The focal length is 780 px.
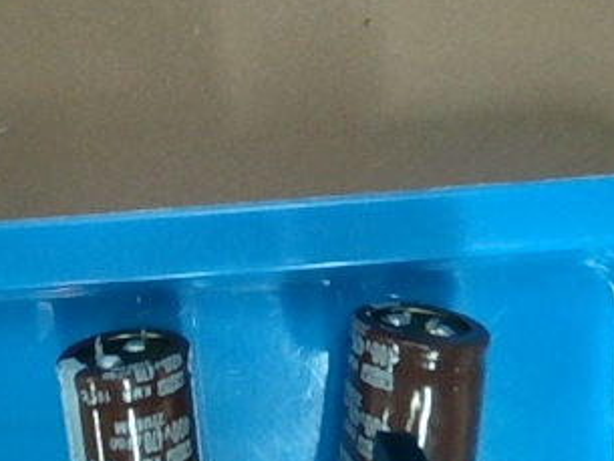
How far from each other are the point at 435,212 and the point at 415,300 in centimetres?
4.2

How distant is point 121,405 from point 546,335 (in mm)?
105

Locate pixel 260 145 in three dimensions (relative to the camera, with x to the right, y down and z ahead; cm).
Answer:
(-1.1, -2.0, 18.6)

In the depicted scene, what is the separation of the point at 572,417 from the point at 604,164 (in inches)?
2.49

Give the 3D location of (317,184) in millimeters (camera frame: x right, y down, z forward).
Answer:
(2, -11, 190)

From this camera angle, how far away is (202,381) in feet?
0.641

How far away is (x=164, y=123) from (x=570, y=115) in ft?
0.315

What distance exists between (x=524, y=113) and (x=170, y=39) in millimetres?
85

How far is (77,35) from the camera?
17.6 cm

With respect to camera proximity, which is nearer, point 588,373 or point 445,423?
point 445,423

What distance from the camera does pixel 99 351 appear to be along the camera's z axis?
6.76 inches

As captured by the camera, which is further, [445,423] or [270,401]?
[270,401]

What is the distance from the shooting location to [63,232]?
0.503 ft

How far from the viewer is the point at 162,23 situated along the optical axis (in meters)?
0.178

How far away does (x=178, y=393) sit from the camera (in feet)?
0.554

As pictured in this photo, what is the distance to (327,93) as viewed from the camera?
7.30 inches

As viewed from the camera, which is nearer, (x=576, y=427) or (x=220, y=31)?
(x=220, y=31)

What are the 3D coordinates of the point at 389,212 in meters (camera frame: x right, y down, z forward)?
(0.016, -0.004, 0.159)

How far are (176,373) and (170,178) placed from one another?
4.7 centimetres

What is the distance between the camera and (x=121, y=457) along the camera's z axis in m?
0.164

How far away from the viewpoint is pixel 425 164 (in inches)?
7.54
